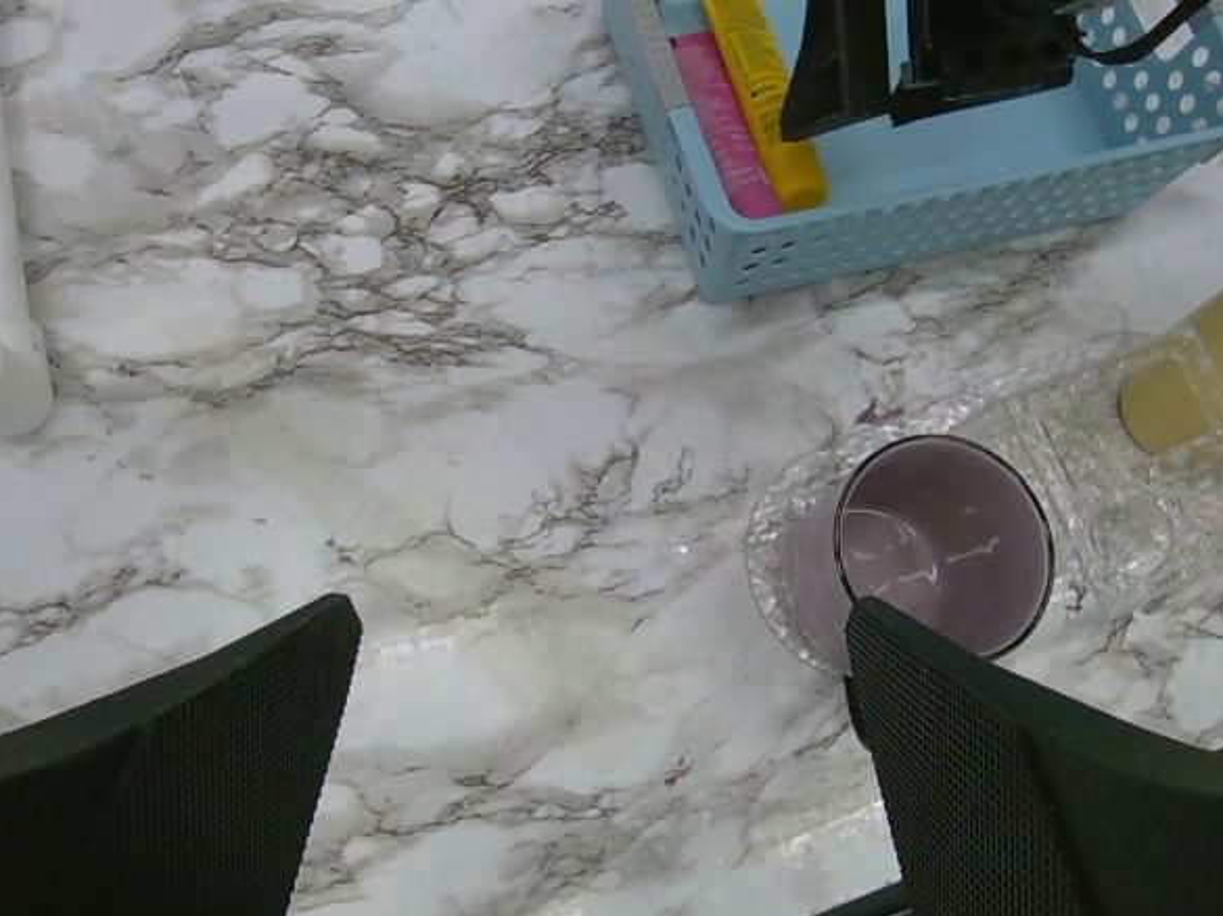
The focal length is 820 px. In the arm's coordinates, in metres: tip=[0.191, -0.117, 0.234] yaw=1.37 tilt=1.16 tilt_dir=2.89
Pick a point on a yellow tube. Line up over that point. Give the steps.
Yellow tube: at (753, 78)
Spot straight below the gripper: (558, 694)
Gap right in the image: about 0.092 m
Gap up in the image: about 0.313 m
Image right, in the arm's axes = (cos(yaw), sin(yaw)) = (cos(1.37), sin(1.37)) = (0.199, 0.980)
Image up, in the arm's axes = (-sin(yaw), cos(yaw)) = (-0.980, 0.199)
Move = gap right * image right + gap up * image up = 0.092 * (0.199, 0.980) + 0.313 * (-0.980, 0.199) = (-0.288, 0.152) m
New position = tip + move = (0.191, -0.117) + (-0.288, 0.152) = (-0.097, 0.035) m
Distance to move = sqrt((-0.288)^2 + 0.152^2) = 0.326 m
Lined up before moving (within 0.02 m)? 0.326 >= 0.02, so no
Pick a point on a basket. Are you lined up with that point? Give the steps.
Basket: at (1010, 182)
Spot straight below the gripper: (558, 694)
Gap right in the image: about 0.198 m
Gap up in the image: about 0.226 m
Image right, in the arm's axes = (cos(yaw), sin(yaw)) = (cos(1.37), sin(1.37)) = (0.199, 0.980)
Image up, in the arm's axes = (-sin(yaw), cos(yaw)) = (-0.980, 0.199)
Move = gap right * image right + gap up * image up = 0.198 * (0.199, 0.980) + 0.226 * (-0.980, 0.199) = (-0.182, 0.239) m
New position = tip + move = (0.191, -0.117) + (-0.182, 0.239) = (0.009, 0.122) m
Distance to move = sqrt((-0.182)^2 + 0.239^2) = 0.300 m
Lined up (within 0.02 m)? 0.300 >= 0.02, so no
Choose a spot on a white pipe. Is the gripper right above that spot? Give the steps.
White pipe: at (7, 377)
Spot straight below the gripper: (558, 694)
Gap right in the image: about -0.227 m
Gap up in the image: about 0.119 m
Image right, in the arm's axes = (cos(yaw), sin(yaw)) = (cos(1.37), sin(1.37)) = (0.199, 0.980)
Image up, in the arm's axes = (-sin(yaw), cos(yaw)) = (-0.980, 0.199)
Move = gap right * image right + gap up * image up = -0.227 * (0.199, 0.980) + 0.119 * (-0.980, 0.199) = (-0.162, -0.199) m
New position = tip + move = (0.191, -0.117) + (-0.162, -0.199) = (0.029, -0.316) m
Distance to move = sqrt((-0.162)^2 + (-0.199)^2) = 0.257 m
Lined up (within 0.02 m)? 0.257 >= 0.02, so no
